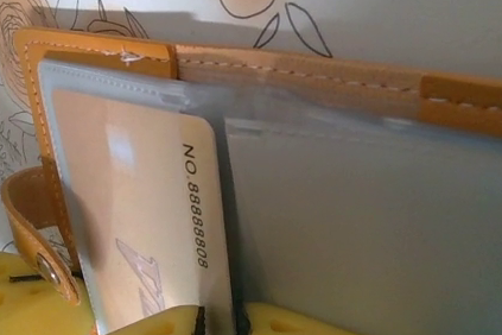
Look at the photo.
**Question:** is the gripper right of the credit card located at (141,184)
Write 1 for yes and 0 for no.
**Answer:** 1

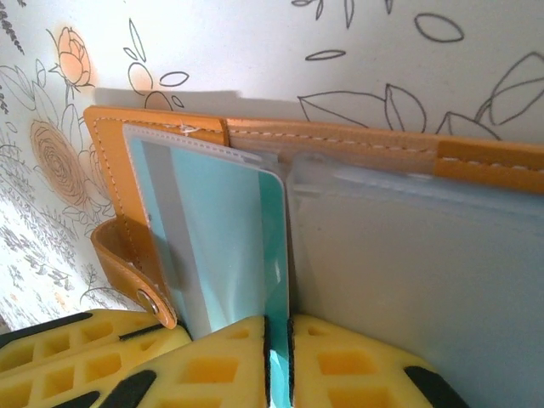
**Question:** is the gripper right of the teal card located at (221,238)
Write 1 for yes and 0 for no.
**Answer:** 1

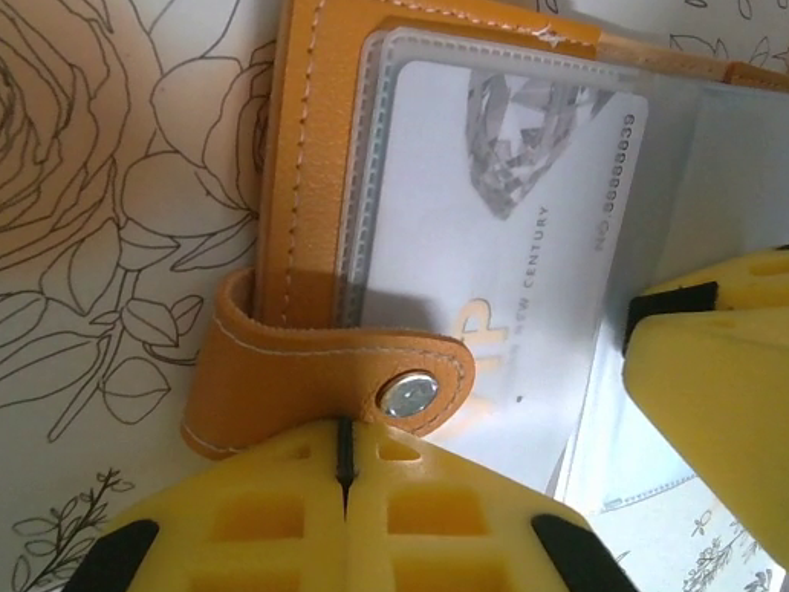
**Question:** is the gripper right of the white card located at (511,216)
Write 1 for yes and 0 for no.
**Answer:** 0

